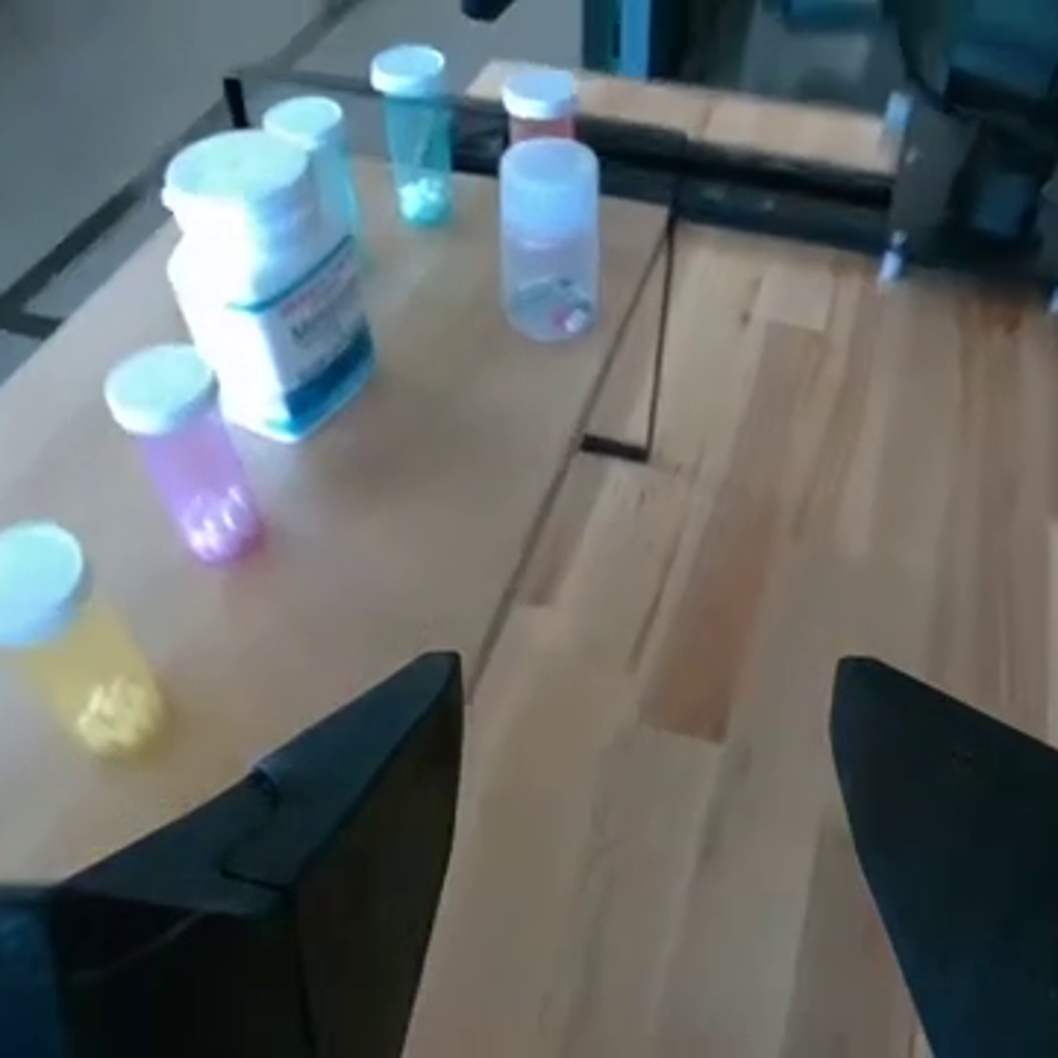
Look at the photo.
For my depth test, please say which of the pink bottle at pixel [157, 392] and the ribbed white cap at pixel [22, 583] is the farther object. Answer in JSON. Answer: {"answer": "pink bottle"}
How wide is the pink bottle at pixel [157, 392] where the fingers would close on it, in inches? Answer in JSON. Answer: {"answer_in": 0.9}
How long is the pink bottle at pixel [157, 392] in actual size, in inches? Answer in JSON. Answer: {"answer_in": 2.4}
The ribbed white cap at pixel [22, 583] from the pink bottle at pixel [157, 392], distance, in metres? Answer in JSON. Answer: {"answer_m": 0.060}
